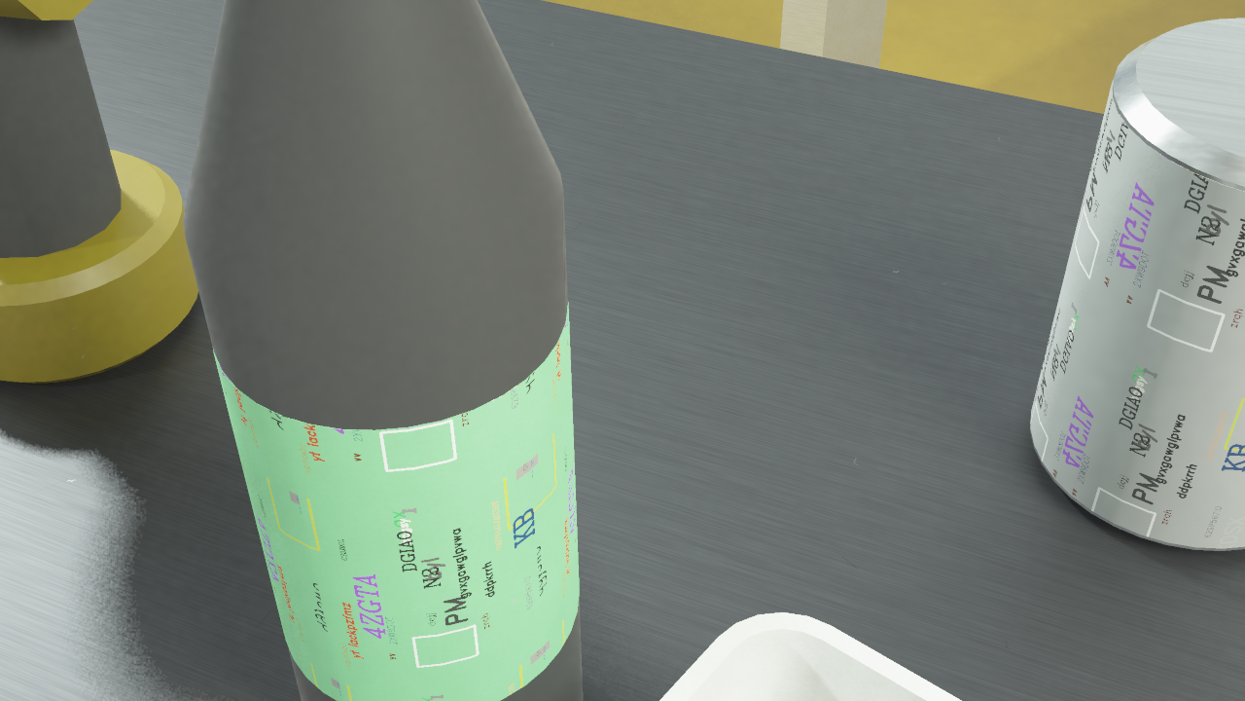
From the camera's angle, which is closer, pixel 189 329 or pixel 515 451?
pixel 515 451

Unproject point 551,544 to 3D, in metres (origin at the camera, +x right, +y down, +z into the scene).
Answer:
(-0.013, 0.035, 0.259)

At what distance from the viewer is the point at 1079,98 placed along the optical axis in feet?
6.845

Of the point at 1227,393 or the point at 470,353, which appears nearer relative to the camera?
the point at 470,353

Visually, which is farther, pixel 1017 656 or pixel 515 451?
pixel 1017 656

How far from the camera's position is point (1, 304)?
37.9 centimetres

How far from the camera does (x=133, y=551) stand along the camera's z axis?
0.354 meters

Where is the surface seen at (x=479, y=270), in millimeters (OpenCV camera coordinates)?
(-21, -12, 209)

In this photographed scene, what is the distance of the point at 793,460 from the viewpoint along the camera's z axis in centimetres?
37.7

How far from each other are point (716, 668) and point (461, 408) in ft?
0.255

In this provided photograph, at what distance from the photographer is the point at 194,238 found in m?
0.215

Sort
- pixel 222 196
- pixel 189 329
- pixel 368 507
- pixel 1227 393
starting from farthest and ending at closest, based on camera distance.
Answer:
pixel 189 329, pixel 1227 393, pixel 368 507, pixel 222 196

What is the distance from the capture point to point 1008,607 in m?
0.339

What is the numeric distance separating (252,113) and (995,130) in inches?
14.05

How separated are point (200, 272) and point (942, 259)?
11.08 inches

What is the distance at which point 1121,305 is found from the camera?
32.1cm

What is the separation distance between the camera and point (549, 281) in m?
0.225

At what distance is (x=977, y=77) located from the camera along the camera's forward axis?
2.136 metres

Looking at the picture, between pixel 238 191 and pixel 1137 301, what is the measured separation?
0.204m

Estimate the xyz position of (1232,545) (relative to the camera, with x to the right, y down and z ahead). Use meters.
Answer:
(0.148, 0.047, 0.345)

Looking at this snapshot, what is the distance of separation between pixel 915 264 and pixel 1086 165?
0.087 meters

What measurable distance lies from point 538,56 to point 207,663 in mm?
291

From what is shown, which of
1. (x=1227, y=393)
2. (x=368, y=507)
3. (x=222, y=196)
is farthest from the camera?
(x=1227, y=393)
